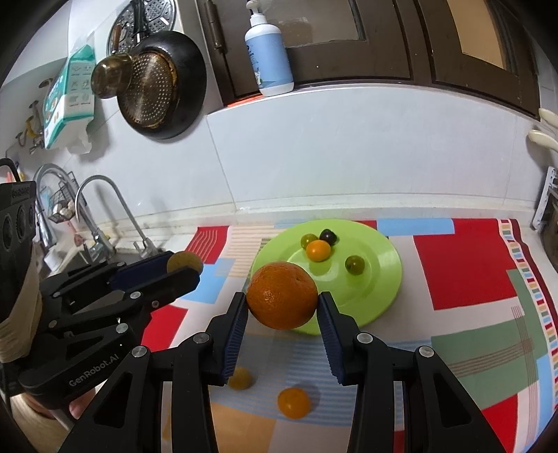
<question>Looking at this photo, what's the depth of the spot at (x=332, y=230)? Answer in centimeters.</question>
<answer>36.3 centimeters or so.</answer>
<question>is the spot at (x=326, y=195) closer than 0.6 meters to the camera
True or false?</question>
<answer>true</answer>
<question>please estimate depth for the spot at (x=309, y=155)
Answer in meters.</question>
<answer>0.334 meters from the camera.</answer>
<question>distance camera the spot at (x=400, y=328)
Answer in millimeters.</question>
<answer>It's about 215 millimeters away.</answer>
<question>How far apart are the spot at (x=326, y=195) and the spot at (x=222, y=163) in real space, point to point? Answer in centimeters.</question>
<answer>approx 20.4 centimeters</answer>
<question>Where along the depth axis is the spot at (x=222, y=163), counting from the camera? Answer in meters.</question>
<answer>I'd estimate 0.376 meters.</answer>
